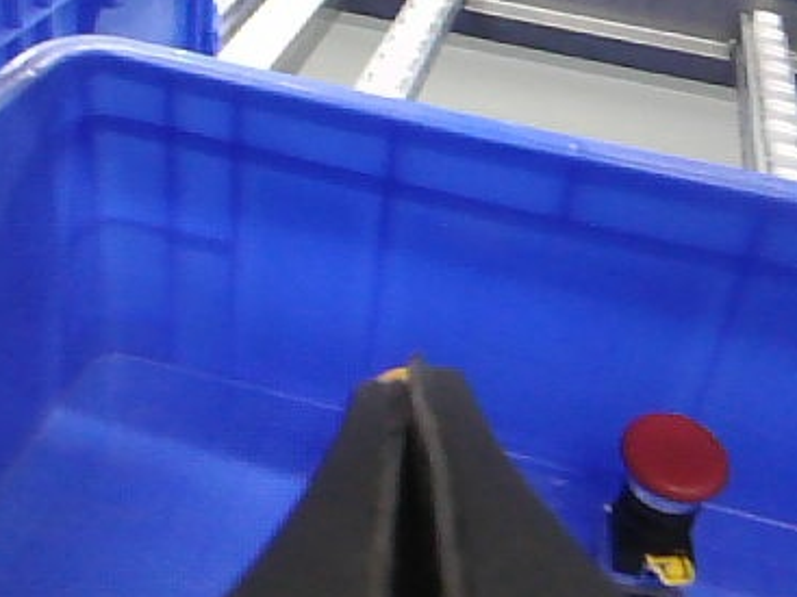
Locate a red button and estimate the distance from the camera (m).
(672, 461), 0.37m
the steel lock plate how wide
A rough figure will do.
I can't spot any steel lock plate.
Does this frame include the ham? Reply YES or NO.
NO.
